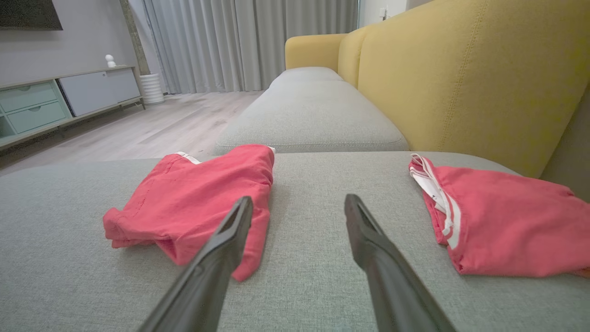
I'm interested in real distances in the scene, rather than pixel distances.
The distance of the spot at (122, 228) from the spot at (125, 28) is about 3.67 metres.
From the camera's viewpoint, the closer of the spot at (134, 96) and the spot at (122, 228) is the spot at (122, 228).
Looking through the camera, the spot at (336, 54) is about 2.44 metres away.
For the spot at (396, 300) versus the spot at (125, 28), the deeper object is the spot at (125, 28).
